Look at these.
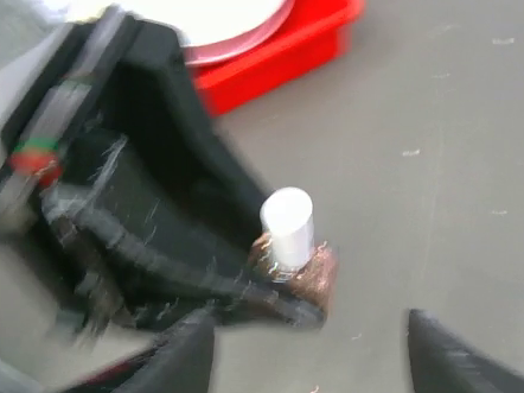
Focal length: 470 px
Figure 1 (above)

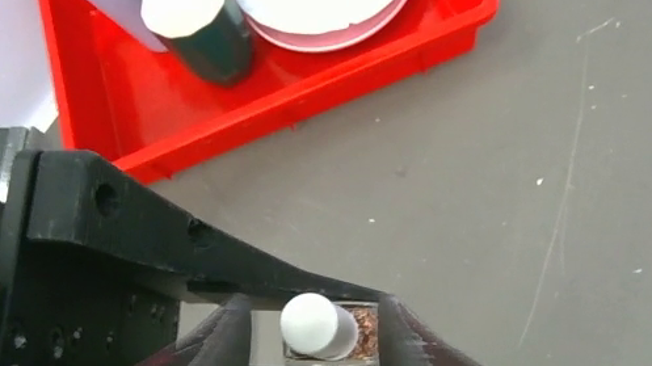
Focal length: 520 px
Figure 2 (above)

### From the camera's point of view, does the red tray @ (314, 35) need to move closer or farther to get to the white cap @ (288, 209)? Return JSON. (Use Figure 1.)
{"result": "closer"}

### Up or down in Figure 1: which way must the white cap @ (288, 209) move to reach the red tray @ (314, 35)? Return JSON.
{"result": "up"}

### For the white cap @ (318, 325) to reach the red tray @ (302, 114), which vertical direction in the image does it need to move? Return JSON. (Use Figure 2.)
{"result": "up"}

